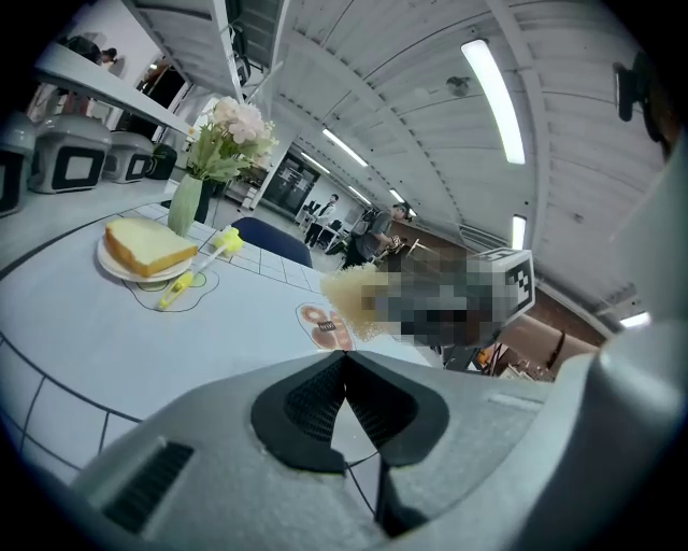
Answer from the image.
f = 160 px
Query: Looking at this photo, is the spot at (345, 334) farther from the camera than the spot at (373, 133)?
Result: no
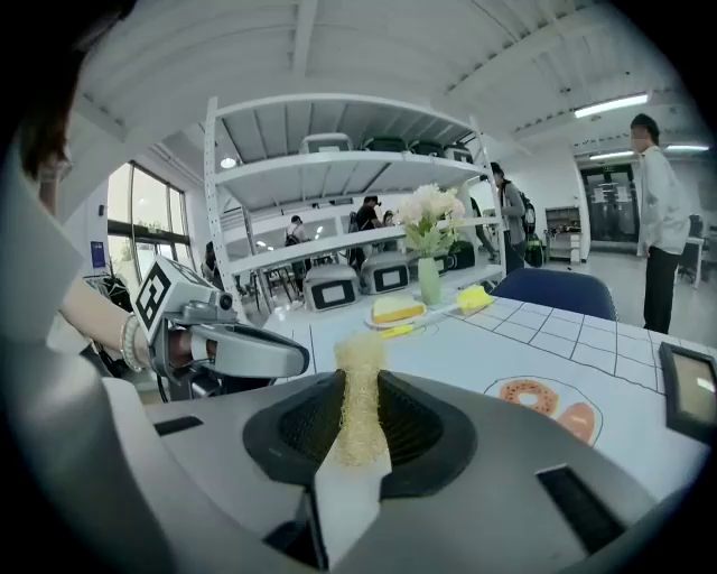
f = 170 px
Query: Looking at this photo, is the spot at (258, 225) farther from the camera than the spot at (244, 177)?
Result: yes
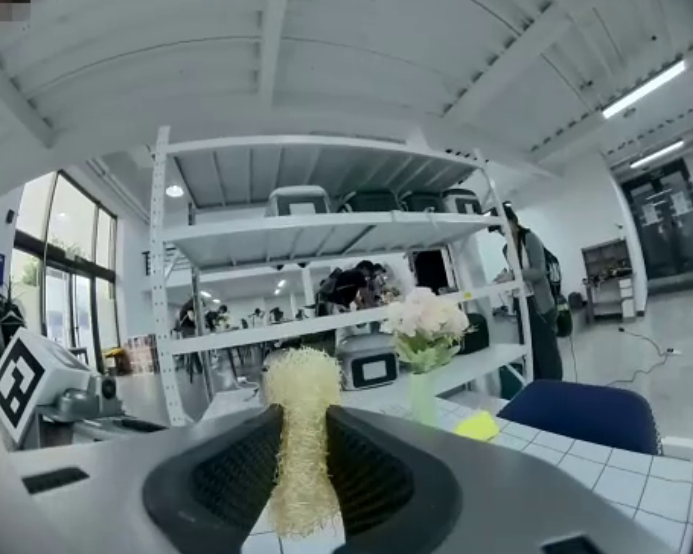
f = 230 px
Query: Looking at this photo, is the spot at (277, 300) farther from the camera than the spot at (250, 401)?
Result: yes
